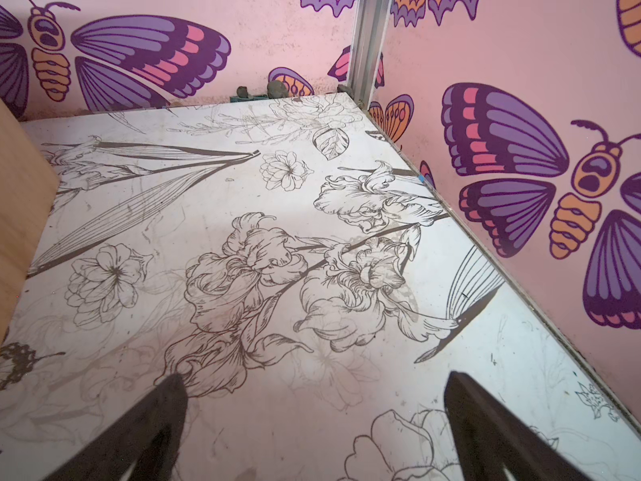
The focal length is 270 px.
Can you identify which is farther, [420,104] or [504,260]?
[420,104]

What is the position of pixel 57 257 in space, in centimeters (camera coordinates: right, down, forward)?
(-20.0, 1.2, 20.3)

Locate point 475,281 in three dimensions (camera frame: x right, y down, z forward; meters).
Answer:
(0.124, 0.030, 0.218)

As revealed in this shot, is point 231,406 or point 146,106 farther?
point 146,106

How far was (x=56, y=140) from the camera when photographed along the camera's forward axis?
0.949 feet

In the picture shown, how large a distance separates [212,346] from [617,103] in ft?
0.993

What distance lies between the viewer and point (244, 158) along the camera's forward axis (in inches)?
11.60

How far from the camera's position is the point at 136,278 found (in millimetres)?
198

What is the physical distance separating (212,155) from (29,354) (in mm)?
208

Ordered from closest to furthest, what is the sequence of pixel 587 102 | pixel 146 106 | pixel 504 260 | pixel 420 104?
pixel 587 102 → pixel 504 260 → pixel 420 104 → pixel 146 106

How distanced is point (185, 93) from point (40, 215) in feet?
0.782

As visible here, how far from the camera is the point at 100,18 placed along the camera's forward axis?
300 mm

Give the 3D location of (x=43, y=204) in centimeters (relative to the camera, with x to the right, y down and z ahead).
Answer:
(-23.3, -2.8, 22.4)

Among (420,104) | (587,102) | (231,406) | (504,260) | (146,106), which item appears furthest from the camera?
(146,106)

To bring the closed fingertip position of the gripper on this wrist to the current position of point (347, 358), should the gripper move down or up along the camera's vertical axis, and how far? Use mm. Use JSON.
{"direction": "down", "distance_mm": 22}

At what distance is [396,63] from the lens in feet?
1.228

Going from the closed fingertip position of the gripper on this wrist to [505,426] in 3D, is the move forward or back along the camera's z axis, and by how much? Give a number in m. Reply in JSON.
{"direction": "back", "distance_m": 0.025}

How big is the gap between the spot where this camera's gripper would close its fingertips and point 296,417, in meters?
0.074

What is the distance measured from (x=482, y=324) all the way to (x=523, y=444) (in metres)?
0.148

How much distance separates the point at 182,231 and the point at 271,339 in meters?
0.118

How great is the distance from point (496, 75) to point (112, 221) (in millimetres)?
362

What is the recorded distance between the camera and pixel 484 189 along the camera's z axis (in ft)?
0.933

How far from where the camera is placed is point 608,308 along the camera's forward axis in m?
0.207

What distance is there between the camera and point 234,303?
19.2cm

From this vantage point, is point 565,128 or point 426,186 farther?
point 426,186

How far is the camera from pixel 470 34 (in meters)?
0.263

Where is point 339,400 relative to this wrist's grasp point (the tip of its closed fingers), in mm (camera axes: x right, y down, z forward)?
(11, 39, 65)
